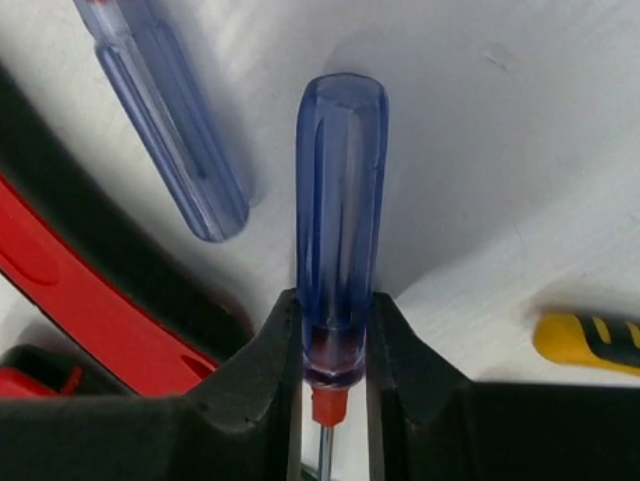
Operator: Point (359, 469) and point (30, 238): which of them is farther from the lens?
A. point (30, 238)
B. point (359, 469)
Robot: B
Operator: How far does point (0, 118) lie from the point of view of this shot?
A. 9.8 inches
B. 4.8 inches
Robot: B
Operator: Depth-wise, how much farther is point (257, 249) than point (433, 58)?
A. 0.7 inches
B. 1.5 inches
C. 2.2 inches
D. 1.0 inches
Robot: B
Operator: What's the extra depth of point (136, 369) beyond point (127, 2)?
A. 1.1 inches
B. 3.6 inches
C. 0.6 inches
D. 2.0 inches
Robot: D
